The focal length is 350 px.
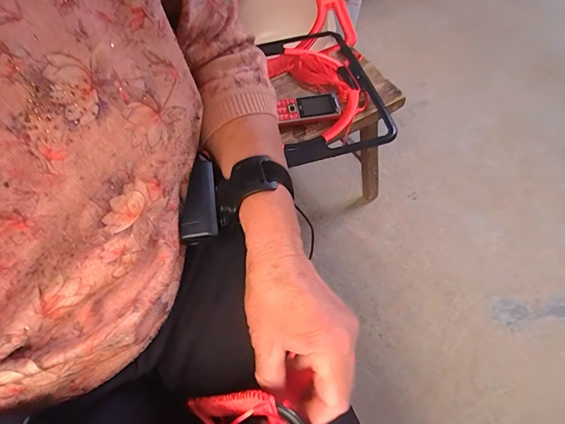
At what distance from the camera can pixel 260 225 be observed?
271mm

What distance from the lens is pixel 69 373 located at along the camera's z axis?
0.24m

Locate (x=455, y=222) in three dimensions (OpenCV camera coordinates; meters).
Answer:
(0.439, 0.026, 0.888)

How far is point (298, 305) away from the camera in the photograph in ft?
0.80

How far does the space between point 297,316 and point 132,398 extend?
0.17m

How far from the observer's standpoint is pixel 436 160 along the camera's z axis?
100.3cm

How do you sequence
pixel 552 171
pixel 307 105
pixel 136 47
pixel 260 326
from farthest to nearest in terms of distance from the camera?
1. pixel 552 171
2. pixel 307 105
3. pixel 260 326
4. pixel 136 47

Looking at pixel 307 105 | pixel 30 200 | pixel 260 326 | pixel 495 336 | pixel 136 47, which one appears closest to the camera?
pixel 30 200

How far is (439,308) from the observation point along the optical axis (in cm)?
78.6

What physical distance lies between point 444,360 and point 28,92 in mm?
824

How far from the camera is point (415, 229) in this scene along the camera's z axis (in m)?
0.88

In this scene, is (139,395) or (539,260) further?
(539,260)

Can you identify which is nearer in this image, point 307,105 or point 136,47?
point 136,47

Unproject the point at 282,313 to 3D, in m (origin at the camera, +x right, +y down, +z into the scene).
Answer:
(0.000, 0.072, 0.247)

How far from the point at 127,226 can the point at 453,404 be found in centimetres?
74.5

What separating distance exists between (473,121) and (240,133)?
1170 mm

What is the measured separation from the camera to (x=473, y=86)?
1.37 meters

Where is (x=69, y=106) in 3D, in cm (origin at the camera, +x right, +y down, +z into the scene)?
(-11.4, -5.6, 18.7)

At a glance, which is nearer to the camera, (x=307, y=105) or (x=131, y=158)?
(x=131, y=158)

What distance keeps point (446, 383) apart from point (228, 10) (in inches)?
30.45

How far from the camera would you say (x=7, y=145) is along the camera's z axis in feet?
0.56

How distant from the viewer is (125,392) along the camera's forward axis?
29.6 centimetres

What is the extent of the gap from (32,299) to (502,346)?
85.7 centimetres
